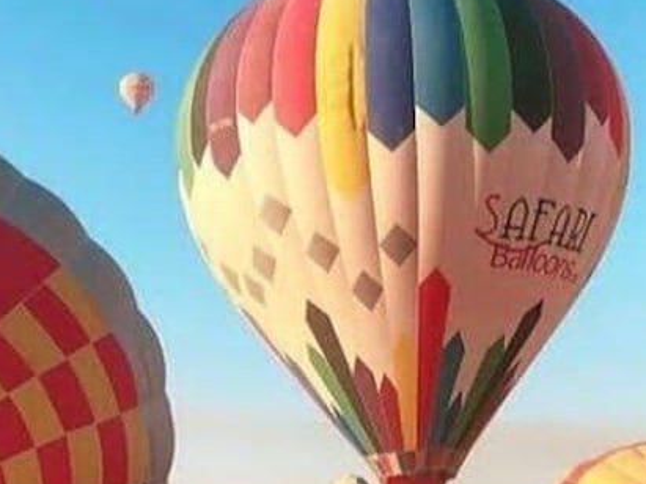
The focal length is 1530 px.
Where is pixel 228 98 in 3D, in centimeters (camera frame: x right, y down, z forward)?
(-140, -214, 2277)

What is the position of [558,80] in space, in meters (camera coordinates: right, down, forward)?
(3.39, -2.32, 21.98)

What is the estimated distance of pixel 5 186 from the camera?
64.0 ft

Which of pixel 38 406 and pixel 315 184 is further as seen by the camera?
pixel 315 184

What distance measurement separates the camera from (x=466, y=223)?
2157cm

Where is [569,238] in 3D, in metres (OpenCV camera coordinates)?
(3.65, -0.06, 22.63)

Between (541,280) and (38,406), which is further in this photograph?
(541,280)

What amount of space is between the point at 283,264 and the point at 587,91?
513cm

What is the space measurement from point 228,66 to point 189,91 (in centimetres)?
146

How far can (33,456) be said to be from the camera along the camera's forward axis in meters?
18.2

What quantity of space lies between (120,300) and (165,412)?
1.94 meters

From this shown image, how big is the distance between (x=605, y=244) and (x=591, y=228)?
36.3 inches

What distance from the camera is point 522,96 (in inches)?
852

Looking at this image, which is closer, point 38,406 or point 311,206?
point 38,406

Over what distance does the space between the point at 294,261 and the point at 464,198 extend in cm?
267

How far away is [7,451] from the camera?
17852 millimetres

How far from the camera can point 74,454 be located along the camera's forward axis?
61.7 feet

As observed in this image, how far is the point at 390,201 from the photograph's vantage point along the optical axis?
70.7ft

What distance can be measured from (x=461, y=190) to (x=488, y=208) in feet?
1.61

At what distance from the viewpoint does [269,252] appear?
22.5 meters

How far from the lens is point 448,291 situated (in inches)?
857
